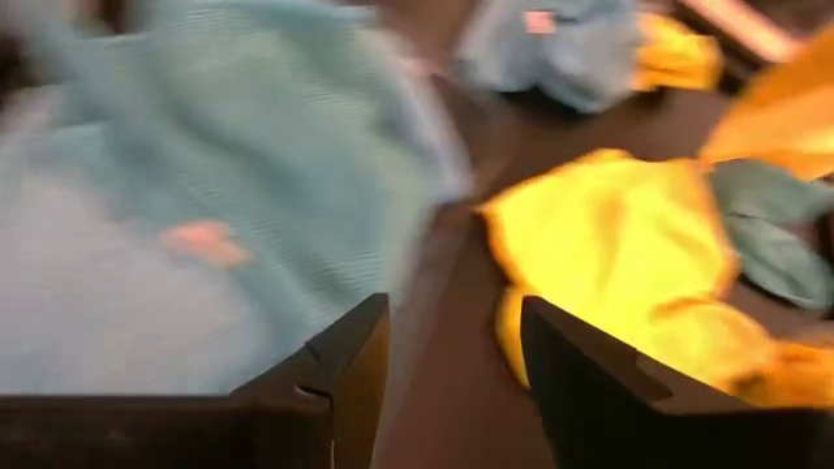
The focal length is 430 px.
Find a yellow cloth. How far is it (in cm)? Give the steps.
Position in the image: (679, 54)
Opposite edges: (677, 86), (682, 25)
Size in pixels = √((682 − 677)² + (86 − 25)²) = 61 px
Actual size ≈ 6.2 cm
Depth = focal length × actual size ÷ size in pixels = 430 × 6.2 ÷ 61 = 43.7 cm
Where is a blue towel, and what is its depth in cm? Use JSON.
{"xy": [577, 60], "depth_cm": 36.3}
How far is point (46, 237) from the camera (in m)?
0.127
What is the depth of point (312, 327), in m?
0.146
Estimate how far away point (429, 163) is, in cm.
21.6
